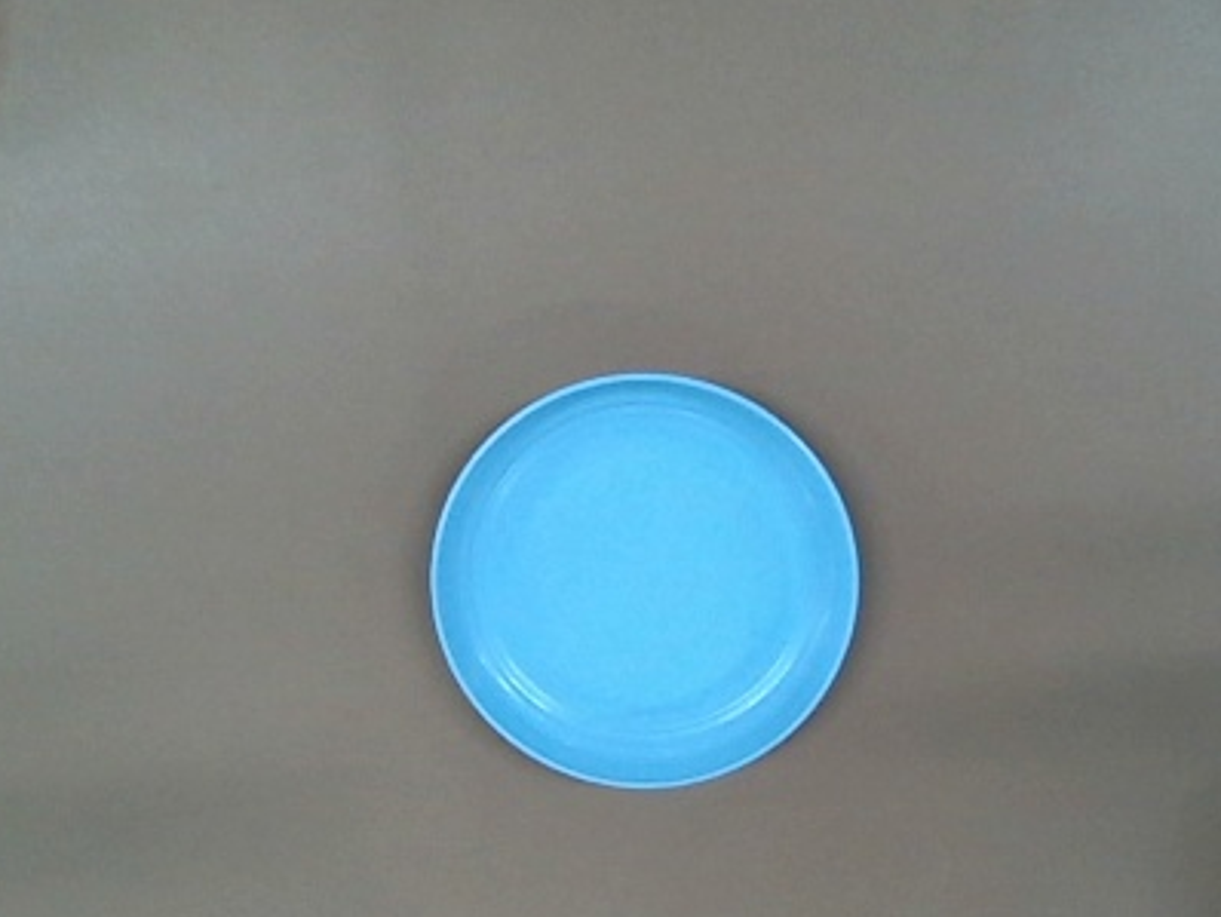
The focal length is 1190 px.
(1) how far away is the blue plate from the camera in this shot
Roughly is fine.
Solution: 57 cm
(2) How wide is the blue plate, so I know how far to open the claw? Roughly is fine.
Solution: 20 cm
